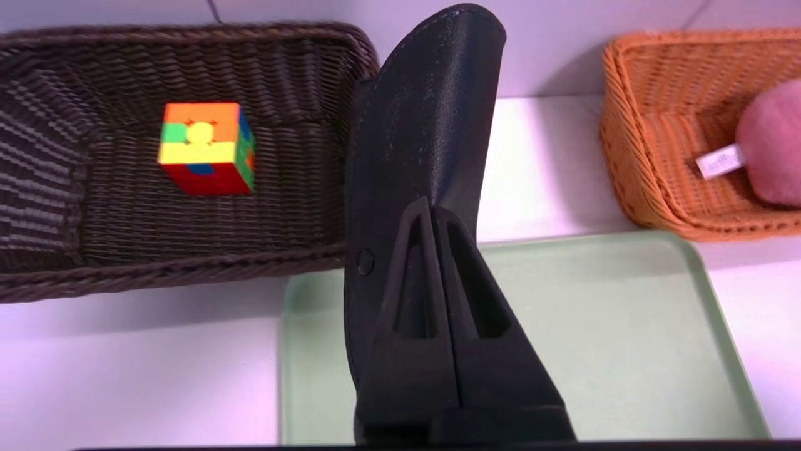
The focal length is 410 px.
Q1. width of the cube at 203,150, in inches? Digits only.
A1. 2.9

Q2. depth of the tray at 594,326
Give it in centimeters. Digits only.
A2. 35.6

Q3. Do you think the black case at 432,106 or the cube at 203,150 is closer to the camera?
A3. black case

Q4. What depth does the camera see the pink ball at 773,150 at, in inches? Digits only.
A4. 14.6

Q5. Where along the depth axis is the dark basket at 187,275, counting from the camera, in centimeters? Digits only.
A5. 26.4

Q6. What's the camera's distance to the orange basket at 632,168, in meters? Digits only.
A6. 0.346

